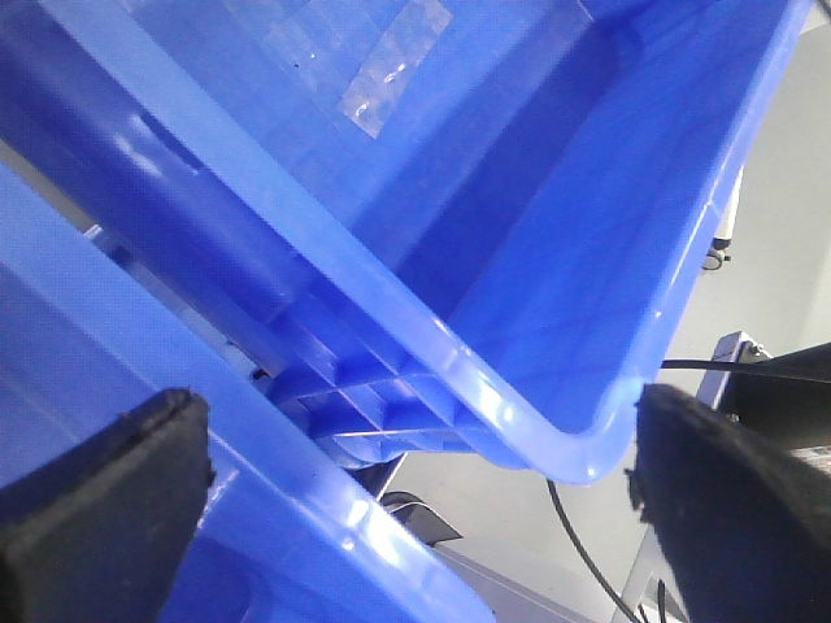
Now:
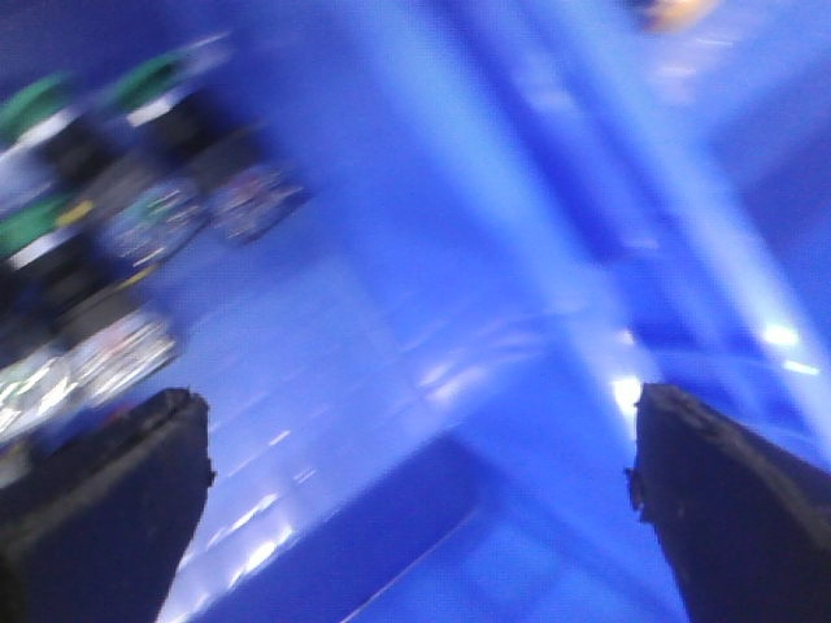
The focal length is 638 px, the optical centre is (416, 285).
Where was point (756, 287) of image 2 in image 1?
[391, 299]
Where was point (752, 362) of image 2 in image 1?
[419, 368]
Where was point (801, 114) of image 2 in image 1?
[477, 120]
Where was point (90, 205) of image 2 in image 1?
out of view
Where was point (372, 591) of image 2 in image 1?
out of view
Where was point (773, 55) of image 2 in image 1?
[438, 73]
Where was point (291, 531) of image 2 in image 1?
out of view
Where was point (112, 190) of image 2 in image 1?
out of view
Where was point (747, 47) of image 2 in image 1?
[413, 70]
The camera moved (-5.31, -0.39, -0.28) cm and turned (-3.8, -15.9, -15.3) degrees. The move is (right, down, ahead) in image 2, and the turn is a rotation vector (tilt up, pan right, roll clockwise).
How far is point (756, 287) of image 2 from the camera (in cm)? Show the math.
Match in image 1: (391, 299)
Lens distortion: small
With the camera's turn undone = (391, 299) rotated by (3.8, 15.9, 15.3) degrees = (572, 274)
Parallax in x = 572 - 756 = -184 px
Pixels from centre = 572 - 416 = 156 px
Depth = (focal length × move right - pixels from centre × move ahead) / parallax = (638 × (-5.31) - 156 × (-0.28)) / (-184) = (-3387.78 - (-43.68)) / (-184) = -3344.1 / (-184) = 18.2 cm
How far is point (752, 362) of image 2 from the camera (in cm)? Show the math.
Match in image 1: (419, 368)
Lens distortion: small
With the camera's turn undone = (419, 368) rotated by (3.8, 15.9, 15.3) degrees = (581, 350)
Parallax in x = 581 - 752 = -171 px
Pixels from centre = 581 - 416 = 165 px
Depth = (focal length × move right - pixels from centre × move ahead) / parallax = (638 × (-5.31) - 165 × (-0.28)) / (-171) = (-3387.78 - (-46.2)) / (-171) = -3341.58 / (-171) = 19.5 cm
